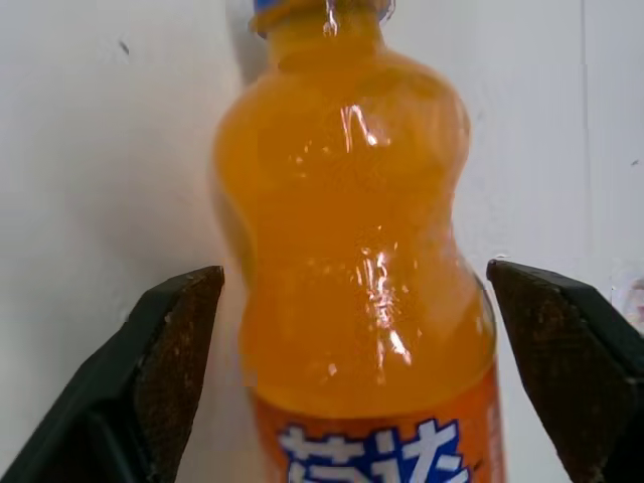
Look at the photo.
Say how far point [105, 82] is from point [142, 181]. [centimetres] 2.4 cm
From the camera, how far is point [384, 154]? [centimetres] 7.6 cm
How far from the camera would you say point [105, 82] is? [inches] 3.6 in
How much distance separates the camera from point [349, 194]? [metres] 0.076 m
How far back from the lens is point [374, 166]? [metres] 0.076 m
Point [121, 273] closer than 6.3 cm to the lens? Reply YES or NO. NO
